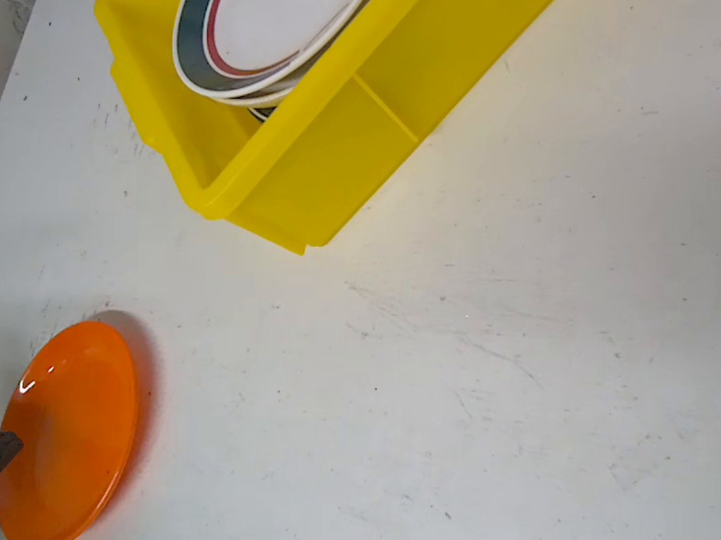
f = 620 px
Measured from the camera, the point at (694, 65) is 30.0 centimetres away.
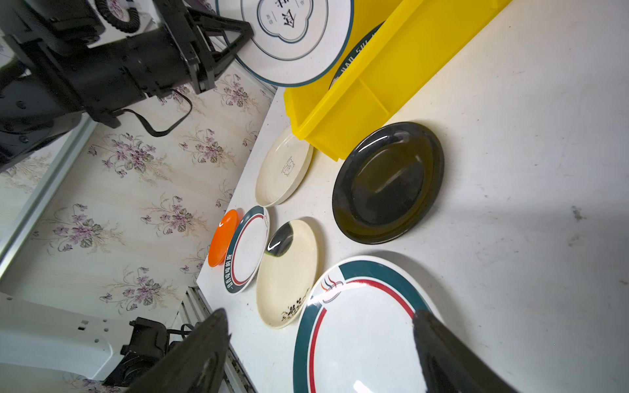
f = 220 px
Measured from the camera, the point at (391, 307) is 21.6 centimetres away.
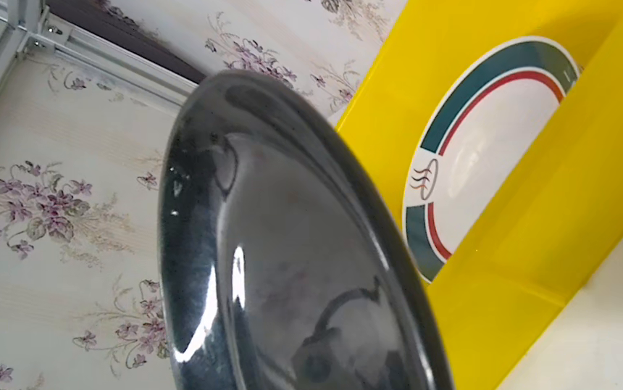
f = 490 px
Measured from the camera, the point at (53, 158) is 78.8 centimetres away.
